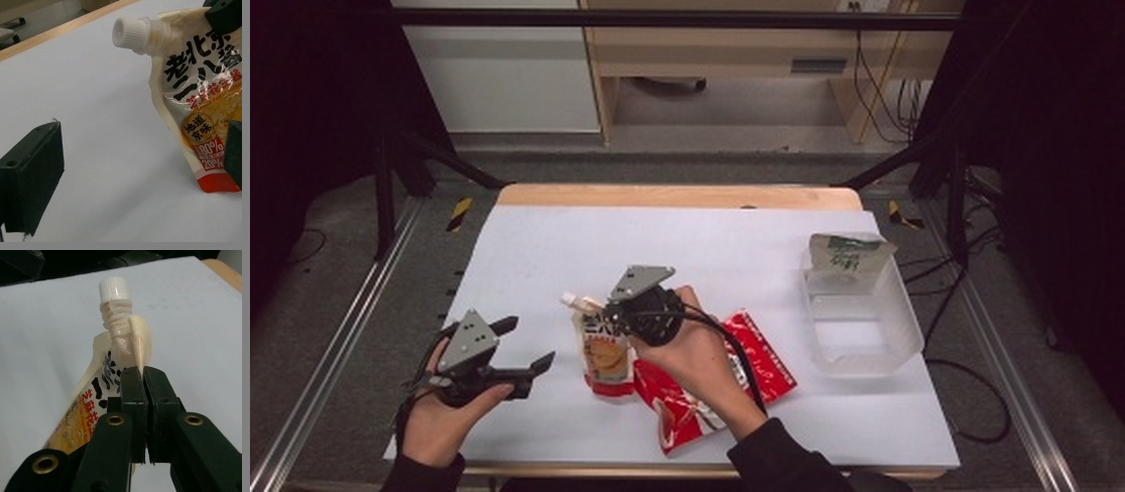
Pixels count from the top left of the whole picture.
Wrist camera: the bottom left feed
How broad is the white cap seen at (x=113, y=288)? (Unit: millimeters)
It's about 16 mm across.
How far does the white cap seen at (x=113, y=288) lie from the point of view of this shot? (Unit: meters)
The white cap seen at (x=113, y=288) sits about 0.13 m away.
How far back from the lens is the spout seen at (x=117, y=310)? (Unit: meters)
It's roughly 0.12 m from the lens.
